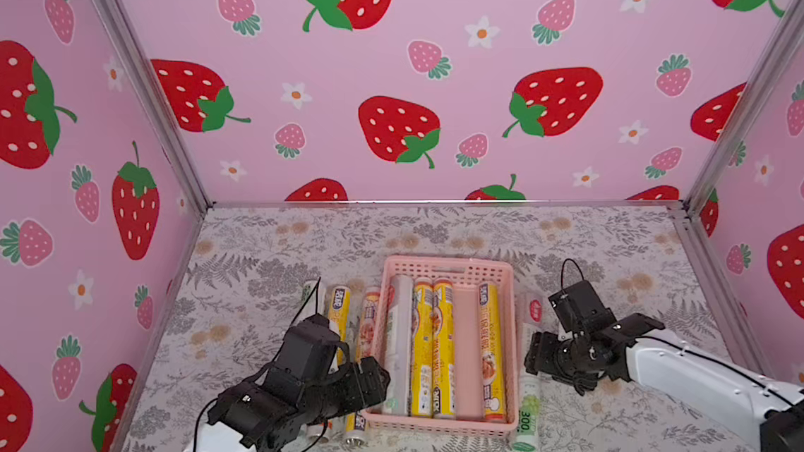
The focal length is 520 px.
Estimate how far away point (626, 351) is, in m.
0.623
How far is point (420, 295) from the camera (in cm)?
102.4
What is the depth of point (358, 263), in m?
1.124
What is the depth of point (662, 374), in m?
0.584
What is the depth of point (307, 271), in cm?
111.7
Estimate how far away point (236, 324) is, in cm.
103.4
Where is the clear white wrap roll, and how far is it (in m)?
(401, 291), 1.035 m
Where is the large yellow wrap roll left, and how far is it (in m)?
(356, 426), 0.862 m
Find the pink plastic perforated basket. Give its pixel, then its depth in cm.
(378, 424), 86.8 cm
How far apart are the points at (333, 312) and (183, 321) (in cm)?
30.7
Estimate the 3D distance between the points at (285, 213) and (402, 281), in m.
0.369
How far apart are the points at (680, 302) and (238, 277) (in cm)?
92.9
